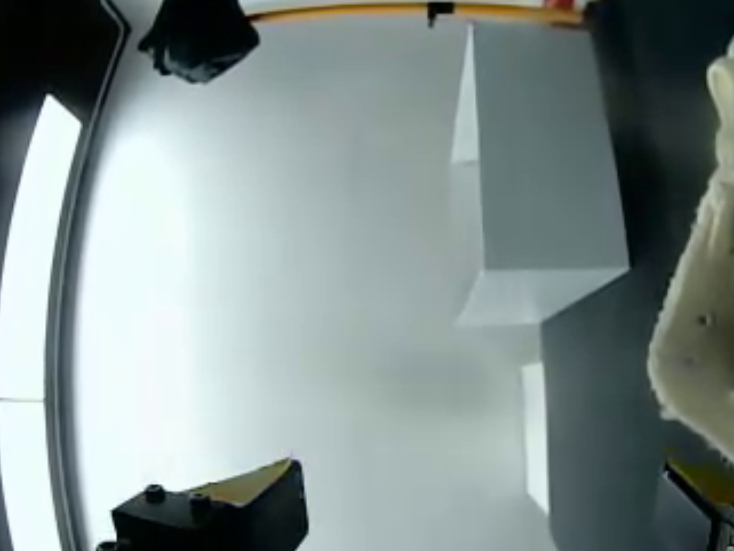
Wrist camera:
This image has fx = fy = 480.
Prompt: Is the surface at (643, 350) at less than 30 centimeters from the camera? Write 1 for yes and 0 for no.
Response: 0

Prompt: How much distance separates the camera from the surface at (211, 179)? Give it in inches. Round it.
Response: Roughly 75 inches.

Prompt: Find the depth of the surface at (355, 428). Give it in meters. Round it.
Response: Approximately 1.61 meters.

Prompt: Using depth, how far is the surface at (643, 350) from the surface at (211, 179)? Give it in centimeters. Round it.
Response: Straight line: 183 centimeters.

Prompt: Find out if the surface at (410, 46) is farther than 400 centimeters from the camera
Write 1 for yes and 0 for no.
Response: 0

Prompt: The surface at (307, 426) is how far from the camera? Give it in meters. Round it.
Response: It's about 1.63 meters away.

